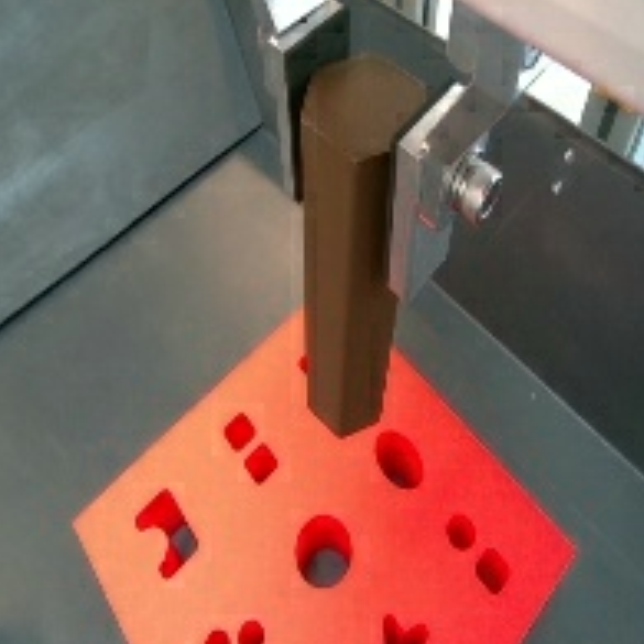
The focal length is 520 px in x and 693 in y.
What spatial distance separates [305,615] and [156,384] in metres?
0.21

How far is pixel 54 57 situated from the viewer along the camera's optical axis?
0.48 m

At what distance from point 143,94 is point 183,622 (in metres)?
0.39

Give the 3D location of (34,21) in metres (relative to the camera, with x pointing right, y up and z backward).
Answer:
(-0.261, 0.205, -0.471)

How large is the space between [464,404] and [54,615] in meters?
0.33

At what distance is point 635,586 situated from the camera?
352 mm

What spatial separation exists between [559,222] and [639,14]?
31.3 centimetres

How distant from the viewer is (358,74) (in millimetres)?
133

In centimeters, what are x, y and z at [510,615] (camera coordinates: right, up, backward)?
(11.2, -13.1, -30.1)

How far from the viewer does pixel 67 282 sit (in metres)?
0.50

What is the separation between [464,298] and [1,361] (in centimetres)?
41.4

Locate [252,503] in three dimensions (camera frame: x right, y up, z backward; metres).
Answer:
(-0.045, -0.089, -0.339)

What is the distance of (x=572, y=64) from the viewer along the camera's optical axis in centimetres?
6.9

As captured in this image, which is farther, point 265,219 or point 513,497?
point 265,219

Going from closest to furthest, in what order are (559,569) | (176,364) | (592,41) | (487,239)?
(592,41) < (559,569) < (487,239) < (176,364)

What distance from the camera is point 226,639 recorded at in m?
0.31

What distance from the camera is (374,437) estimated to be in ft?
1.17

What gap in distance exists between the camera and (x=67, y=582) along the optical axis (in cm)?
36.9

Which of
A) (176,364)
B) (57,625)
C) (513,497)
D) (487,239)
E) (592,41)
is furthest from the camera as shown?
(176,364)

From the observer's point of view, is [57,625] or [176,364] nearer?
[57,625]

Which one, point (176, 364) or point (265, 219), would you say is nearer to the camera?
point (176, 364)

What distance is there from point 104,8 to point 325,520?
42.1 centimetres

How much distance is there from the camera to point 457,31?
10.3 centimetres
